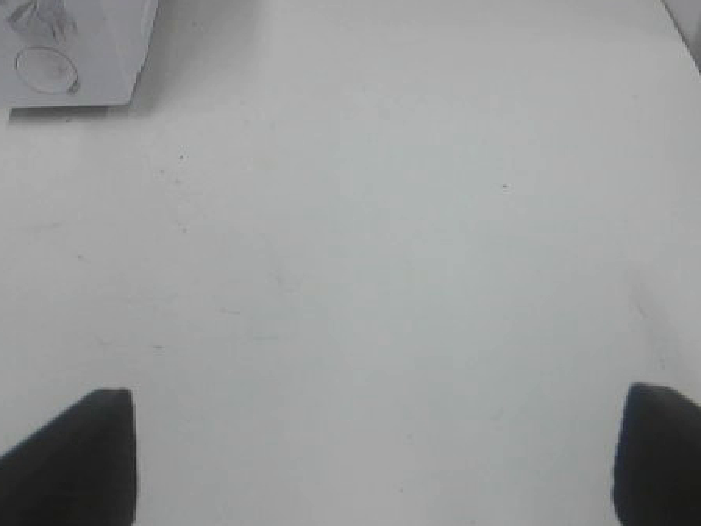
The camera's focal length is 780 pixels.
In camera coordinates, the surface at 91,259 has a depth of 18.1 inches.
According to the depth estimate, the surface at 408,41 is 23.1 inches from the camera.
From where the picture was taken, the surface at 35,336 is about 16.9 inches away.
